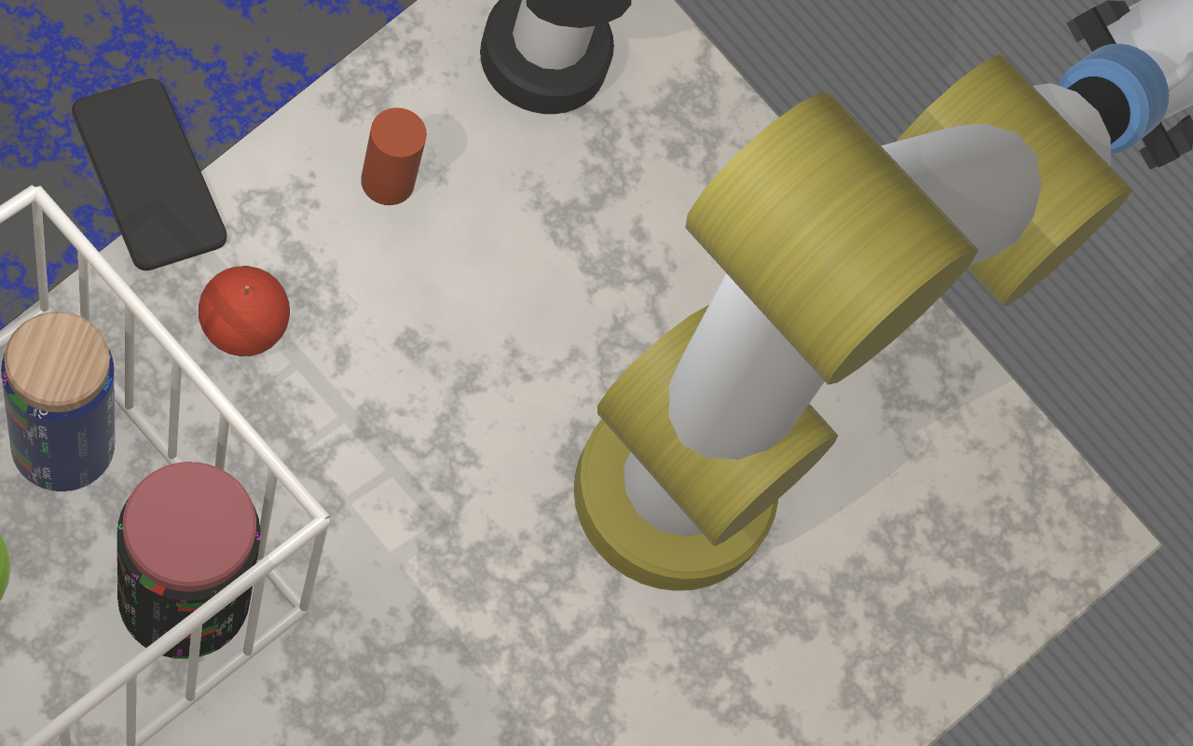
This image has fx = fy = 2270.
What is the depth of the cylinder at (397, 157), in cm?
161.0
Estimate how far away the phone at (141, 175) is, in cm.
163.2
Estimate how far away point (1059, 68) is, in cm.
285.0
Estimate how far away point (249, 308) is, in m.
1.55
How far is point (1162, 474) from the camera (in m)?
2.65
